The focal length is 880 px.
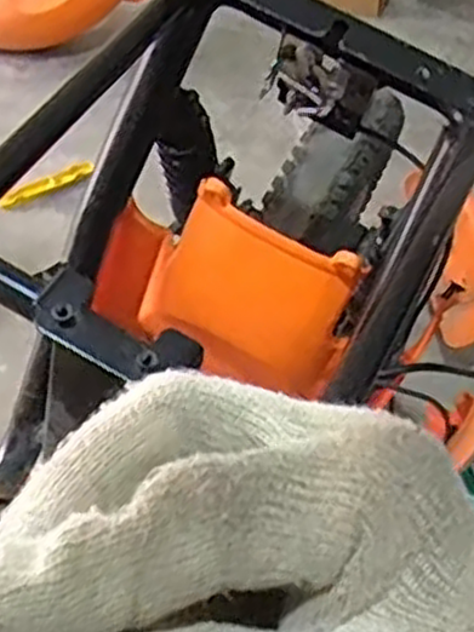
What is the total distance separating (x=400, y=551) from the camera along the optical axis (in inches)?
6.94

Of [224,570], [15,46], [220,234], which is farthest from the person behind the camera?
[15,46]

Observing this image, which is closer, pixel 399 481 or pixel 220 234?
pixel 399 481

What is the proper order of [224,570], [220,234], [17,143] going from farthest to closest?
[220,234], [17,143], [224,570]

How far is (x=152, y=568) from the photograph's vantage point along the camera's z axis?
0.165 m

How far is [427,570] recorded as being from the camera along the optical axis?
17.9cm

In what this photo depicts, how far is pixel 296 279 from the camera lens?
0.614 metres

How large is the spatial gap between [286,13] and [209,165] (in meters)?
0.198

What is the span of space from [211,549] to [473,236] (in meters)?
1.097

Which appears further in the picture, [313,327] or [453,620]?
[313,327]

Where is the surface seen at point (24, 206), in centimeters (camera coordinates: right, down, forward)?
(-30.6, -15.9, 127.8)

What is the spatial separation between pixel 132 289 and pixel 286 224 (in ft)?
0.480

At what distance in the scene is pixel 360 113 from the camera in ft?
1.801

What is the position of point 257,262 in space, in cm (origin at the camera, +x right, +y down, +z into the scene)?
(1.4, -3.8, 61.5)

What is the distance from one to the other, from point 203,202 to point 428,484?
44.6 cm

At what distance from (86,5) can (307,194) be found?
2.784 ft

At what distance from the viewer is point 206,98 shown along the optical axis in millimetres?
1358

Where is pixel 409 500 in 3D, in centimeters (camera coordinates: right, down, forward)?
(3.5, 3.7, 17.9)

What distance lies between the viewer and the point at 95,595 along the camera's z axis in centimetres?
16.2

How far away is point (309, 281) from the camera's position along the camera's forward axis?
2.007 feet

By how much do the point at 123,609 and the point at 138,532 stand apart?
0.56 inches

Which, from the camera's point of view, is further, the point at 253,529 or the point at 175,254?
the point at 175,254

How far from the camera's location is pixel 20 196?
1.298m
